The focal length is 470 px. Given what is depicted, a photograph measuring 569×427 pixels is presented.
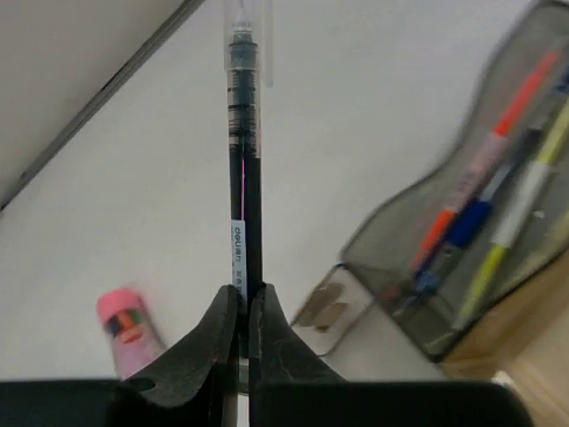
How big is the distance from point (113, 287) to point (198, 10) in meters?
0.32

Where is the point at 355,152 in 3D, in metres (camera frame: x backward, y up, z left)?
(-0.342, 0.044, -0.051)

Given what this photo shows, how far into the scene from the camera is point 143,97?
551mm

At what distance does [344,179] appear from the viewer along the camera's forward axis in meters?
0.34

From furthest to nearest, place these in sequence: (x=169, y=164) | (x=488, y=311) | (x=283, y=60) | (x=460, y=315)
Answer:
(x=169, y=164), (x=283, y=60), (x=460, y=315), (x=488, y=311)

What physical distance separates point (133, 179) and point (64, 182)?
0.614 ft

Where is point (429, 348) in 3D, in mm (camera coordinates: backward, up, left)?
(-275, -80, -86)

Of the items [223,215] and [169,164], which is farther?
[169,164]

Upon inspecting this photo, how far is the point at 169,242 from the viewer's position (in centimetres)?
46.7

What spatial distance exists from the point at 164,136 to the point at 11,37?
218mm

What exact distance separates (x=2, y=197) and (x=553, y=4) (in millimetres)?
859

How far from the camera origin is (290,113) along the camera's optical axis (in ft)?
1.28

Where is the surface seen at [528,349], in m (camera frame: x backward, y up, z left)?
(-0.247, -0.072, -0.130)

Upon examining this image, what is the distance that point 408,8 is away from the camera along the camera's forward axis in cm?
33.6

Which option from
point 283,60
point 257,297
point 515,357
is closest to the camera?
point 257,297

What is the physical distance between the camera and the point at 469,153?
0.26 metres

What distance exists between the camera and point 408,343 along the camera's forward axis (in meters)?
0.29

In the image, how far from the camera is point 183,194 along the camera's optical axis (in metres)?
0.47

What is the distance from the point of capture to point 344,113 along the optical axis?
13.97 inches

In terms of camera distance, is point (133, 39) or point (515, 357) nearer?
point (515, 357)

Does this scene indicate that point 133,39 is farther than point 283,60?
Yes

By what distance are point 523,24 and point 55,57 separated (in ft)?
1.75

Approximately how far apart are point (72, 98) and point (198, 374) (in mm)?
656
